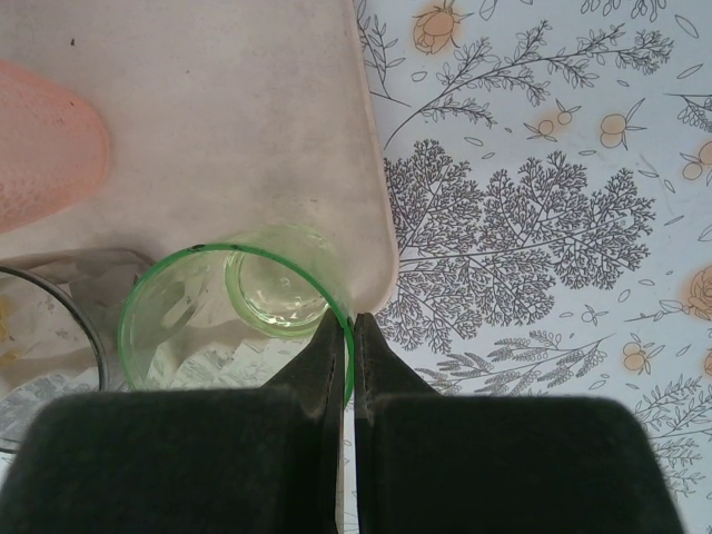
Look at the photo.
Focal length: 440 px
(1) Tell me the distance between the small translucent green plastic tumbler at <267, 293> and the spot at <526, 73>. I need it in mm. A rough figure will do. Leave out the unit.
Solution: 154
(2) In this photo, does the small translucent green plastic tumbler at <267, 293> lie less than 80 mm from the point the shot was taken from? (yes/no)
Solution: No
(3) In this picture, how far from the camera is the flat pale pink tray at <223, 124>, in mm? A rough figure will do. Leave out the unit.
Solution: 204
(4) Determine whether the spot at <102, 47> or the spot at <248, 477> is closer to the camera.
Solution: spot at <248, 477>
